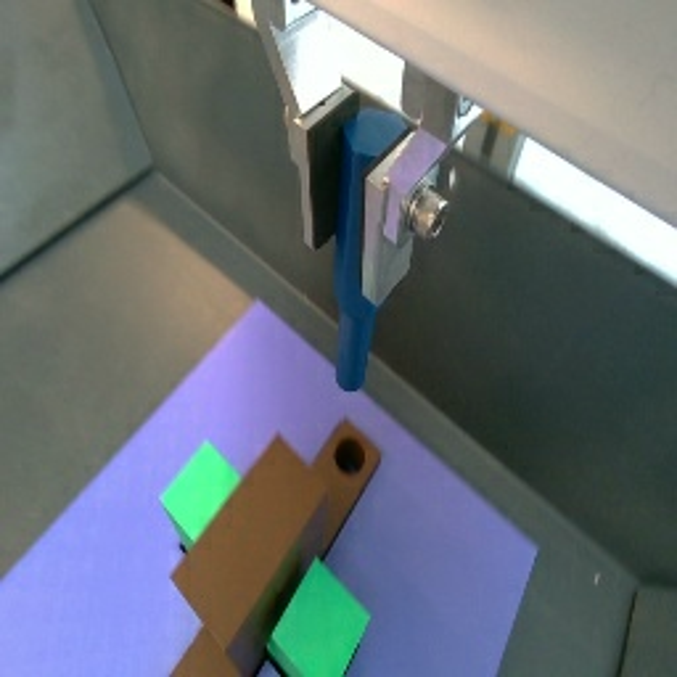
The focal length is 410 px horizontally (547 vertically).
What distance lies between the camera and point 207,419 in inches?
10.72

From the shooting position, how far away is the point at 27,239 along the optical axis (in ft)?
1.294

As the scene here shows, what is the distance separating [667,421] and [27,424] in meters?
0.447

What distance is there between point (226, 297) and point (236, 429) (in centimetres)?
14.6

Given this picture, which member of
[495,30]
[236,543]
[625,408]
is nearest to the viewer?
[495,30]

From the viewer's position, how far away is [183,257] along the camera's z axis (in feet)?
1.347

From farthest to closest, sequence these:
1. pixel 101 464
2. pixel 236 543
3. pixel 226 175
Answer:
pixel 226 175 → pixel 101 464 → pixel 236 543

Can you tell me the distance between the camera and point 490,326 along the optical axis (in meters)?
0.298

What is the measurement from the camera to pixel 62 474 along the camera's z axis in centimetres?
30.1

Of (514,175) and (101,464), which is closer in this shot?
(514,175)

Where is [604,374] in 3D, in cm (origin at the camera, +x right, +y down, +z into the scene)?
(17.6, 1.7, 26.3)

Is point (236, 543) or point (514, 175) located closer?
point (236, 543)

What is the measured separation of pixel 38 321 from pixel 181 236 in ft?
0.457

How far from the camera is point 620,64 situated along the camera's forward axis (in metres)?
0.056

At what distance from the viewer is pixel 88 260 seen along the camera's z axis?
0.401 m

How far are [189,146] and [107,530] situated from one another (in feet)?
0.966

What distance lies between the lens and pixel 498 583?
9.26 inches

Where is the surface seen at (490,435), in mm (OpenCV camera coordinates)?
(127, 58, 327)

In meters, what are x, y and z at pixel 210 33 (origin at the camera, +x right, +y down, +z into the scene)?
(-0.101, -0.193, 0.344)

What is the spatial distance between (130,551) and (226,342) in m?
0.119

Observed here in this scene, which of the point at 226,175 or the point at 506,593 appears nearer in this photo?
the point at 506,593

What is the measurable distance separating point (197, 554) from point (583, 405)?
25.4 cm

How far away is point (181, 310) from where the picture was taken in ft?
1.246
